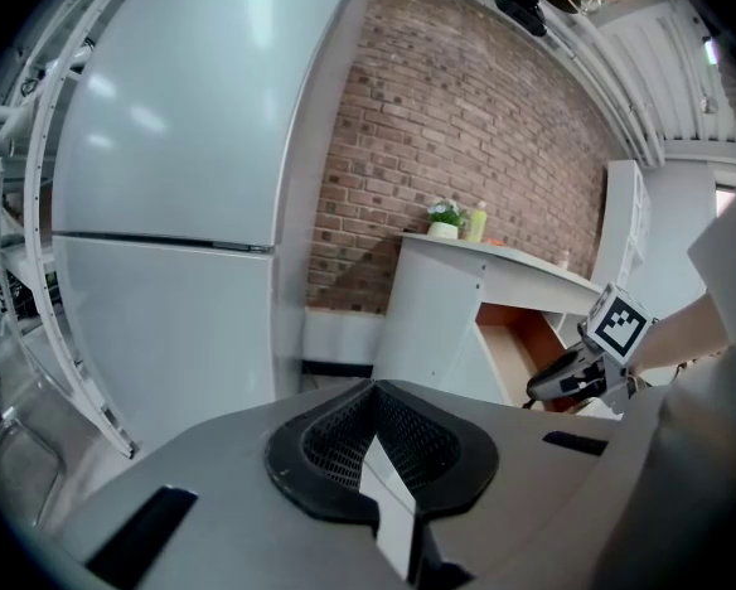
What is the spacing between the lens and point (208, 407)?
0.780 ft

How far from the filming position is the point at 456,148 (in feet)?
2.235

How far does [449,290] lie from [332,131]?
2.292ft

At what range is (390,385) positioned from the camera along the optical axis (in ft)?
0.333

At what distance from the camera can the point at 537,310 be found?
0.416 m

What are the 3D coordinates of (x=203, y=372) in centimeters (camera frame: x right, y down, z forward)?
(-23.2, 11.2, 21.3)

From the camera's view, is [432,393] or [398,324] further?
[398,324]

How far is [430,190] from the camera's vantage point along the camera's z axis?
2.433 feet

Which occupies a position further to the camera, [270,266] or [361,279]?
[361,279]

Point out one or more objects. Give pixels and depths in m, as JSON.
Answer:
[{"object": "drawer", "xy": [532, 346], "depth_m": 0.418}]

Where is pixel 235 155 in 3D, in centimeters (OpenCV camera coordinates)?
(-12.9, -13.4, 13.7)

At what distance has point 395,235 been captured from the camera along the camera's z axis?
79.1 centimetres

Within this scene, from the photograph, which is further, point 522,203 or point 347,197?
point 522,203

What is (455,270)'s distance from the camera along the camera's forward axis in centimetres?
35.1

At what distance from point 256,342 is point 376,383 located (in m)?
0.176

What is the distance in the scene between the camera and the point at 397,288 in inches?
27.91

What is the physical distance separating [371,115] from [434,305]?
0.785 metres

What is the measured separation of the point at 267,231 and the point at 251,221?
0.064 ft
